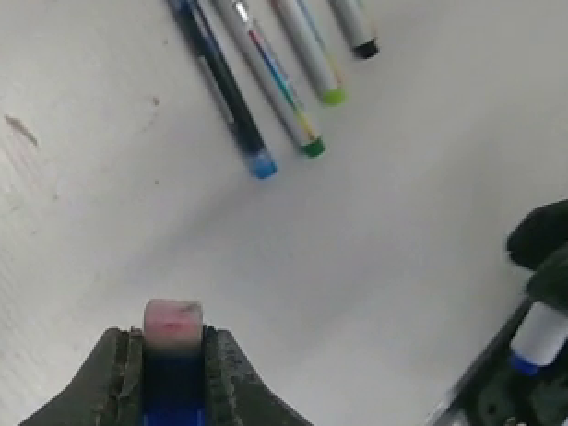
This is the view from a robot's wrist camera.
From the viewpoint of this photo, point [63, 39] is 26.2 centimetres away.
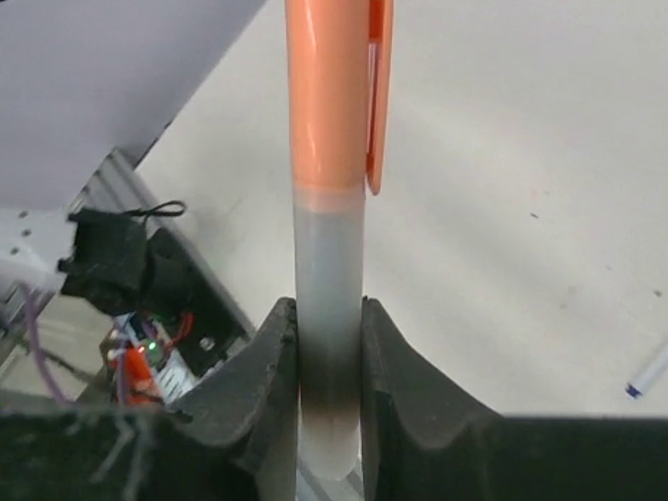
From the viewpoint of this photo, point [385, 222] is 50.9 centimetres away.
